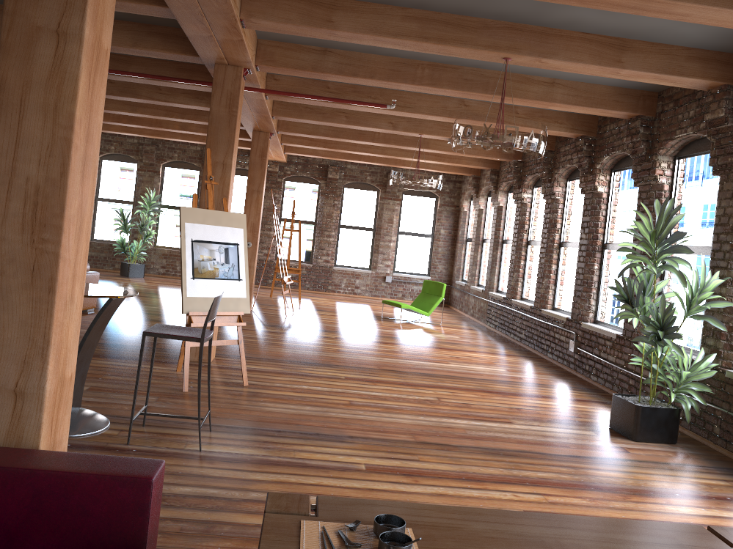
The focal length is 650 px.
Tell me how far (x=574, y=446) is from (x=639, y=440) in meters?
0.73

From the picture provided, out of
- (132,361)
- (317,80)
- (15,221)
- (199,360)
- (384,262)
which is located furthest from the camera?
(384,262)

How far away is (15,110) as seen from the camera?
2.27 m

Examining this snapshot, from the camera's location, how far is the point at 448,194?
16.2 metres

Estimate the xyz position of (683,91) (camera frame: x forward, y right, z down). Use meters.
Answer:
(6.50, 3.20, -1.85)

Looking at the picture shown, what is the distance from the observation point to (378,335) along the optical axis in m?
10.1

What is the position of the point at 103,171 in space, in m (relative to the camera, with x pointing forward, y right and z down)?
(15.62, -6.37, -2.49)

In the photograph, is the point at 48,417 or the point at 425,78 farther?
the point at 425,78

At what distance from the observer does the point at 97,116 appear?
2.50 meters

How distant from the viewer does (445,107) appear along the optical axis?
27.1 feet

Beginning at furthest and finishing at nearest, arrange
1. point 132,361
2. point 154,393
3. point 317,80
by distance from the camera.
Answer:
point 317,80 → point 132,361 → point 154,393

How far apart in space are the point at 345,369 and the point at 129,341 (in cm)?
248

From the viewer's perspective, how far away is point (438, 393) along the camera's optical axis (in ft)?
21.4

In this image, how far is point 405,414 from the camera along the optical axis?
562 cm

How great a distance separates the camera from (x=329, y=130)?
11051 mm

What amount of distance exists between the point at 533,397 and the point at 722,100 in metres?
3.35

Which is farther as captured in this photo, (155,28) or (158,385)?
(155,28)

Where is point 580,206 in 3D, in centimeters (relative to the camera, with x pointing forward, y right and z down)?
(934, 309, -98)

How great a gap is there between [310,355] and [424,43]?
156 inches

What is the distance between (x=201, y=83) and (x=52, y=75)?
5356 millimetres

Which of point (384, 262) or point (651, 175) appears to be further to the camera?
point (384, 262)

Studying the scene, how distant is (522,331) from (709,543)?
8.59 m

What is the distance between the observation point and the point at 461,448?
4853mm
